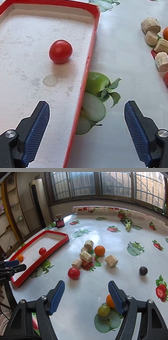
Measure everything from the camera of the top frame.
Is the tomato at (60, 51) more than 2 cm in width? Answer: Yes.
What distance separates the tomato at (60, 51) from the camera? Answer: 0.205 m.
